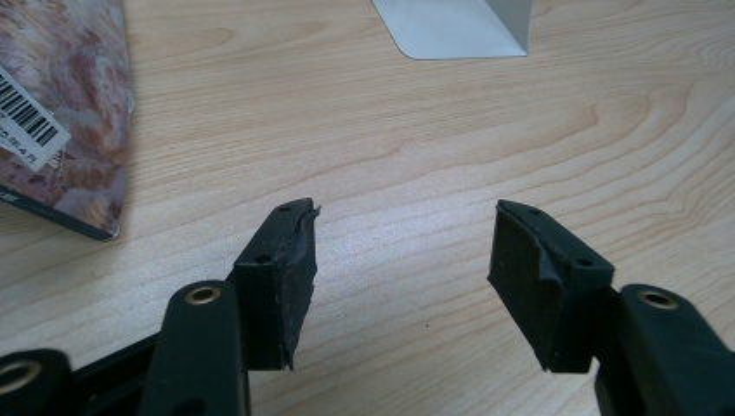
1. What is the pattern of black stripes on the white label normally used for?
Scanning to identify a product
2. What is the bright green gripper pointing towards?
The gripper is black, not green
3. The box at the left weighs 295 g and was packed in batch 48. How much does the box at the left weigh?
295 g
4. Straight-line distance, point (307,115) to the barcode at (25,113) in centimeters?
9.5 cm.
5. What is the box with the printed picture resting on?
A surface with a wood-grain pattern
